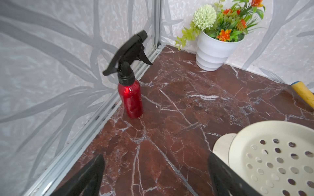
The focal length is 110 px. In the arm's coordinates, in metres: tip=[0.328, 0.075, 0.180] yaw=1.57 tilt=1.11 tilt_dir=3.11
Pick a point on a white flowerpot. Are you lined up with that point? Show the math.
White flowerpot: pixel (214, 51)
Spot straight below the gripper: (151, 174)
Gap right in the picture: about 0.178 m
Gap up in the picture: about 0.286 m
Picture right, in the arm's axes = (cos(yaw), sin(yaw)) = (cos(1.57), sin(1.57)) = (0.001, 1.000)
Picture up, in the arm's axes = (-sin(yaw), cos(yaw)) = (-1.000, 0.001)
Move = gap right * picture right + gap up * picture up = 0.178 * (0.001, 1.000) + 0.286 * (-1.000, 0.001) = (-0.286, 0.178) m
Goal = tip + move = (0.328, 0.075) + (-0.286, 0.178) = (0.042, 0.253) m
Length of the move = sqrt((-0.286)^2 + 0.178^2) = 0.337 m
Lined up (within 0.02 m)? 0.337 >= 0.02, so no
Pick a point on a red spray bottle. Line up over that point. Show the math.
Red spray bottle: pixel (130, 100)
Spot straight below the gripper: (151, 174)
Gap right in the picture: about -0.050 m
Gap up in the picture: about 0.121 m
Picture right, in the arm's axes = (cos(yaw), sin(yaw)) = (cos(1.57), sin(1.57)) = (0.001, 1.000)
Picture up, in the arm's axes = (-sin(yaw), cos(yaw)) = (-1.000, 0.001)
Move = gap right * picture right + gap up * picture up = -0.050 * (0.001, 1.000) + 0.121 * (-1.000, 0.001) = (-0.121, -0.050) m
Goal = tip + move = (0.328, 0.075) + (-0.121, -0.050) = (0.207, 0.025) m
Length of the move = sqrt((-0.121)^2 + (-0.050)^2) = 0.131 m
Lined up to begin with (within 0.02 m)? 0.131 >= 0.02, so no
